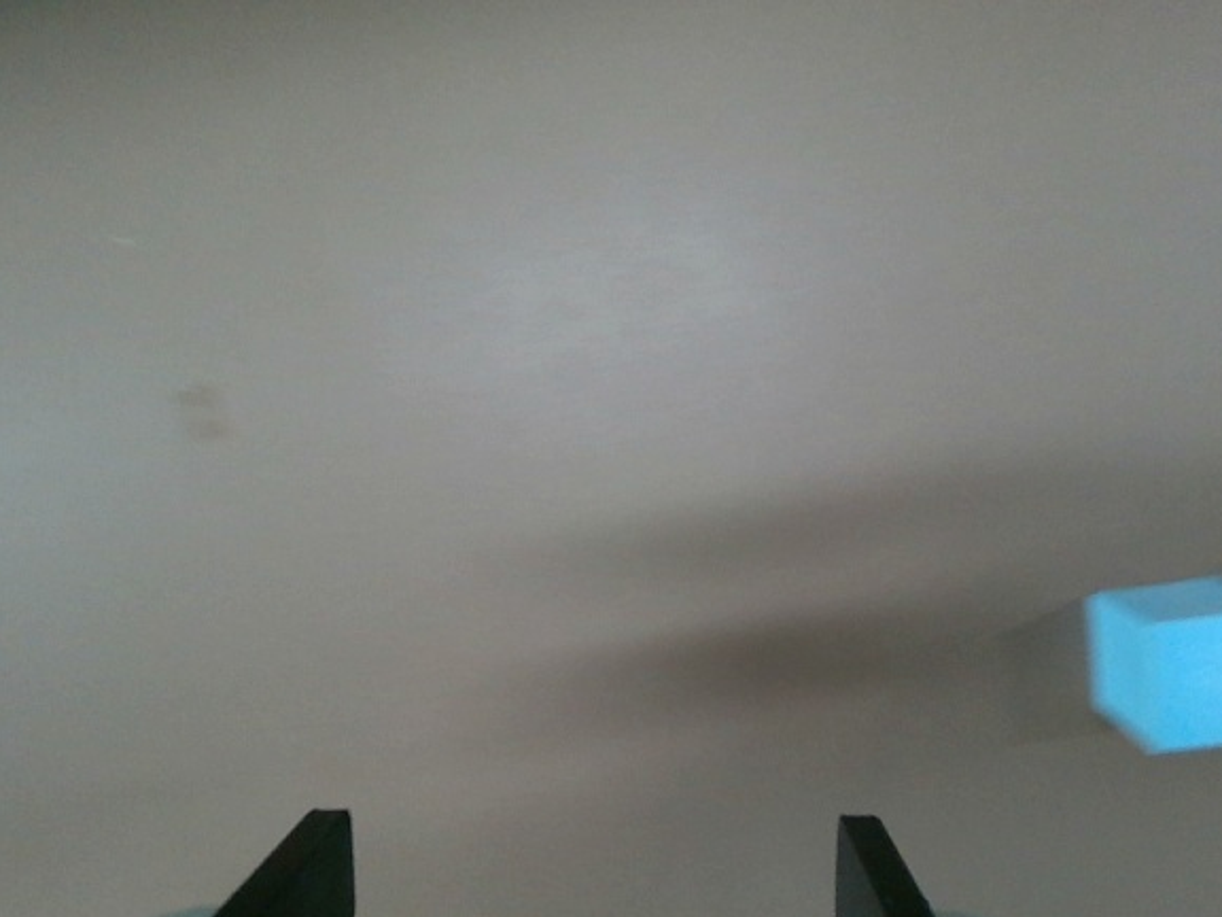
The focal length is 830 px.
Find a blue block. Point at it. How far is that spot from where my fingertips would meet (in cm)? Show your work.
Where the fingertips would meet: pixel (597, 829), depth ≈ 16.4 cm
Blue block: pixel (1197, 659), depth ≈ 35.3 cm
Ahead = object depth − fingertip depth = 35.3 − 16.4 = 18.9 cm
Right of the fingertips ≈ 24.8 cm
Down from the fingertips ≈ -0.1 cm
Straight-line distance = √(ahead² + right² + down²) = √(18.9² + 24.8² + (-0.1)²) = 31.2 cm
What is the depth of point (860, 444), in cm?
39.3
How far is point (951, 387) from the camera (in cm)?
38.5
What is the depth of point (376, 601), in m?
0.42
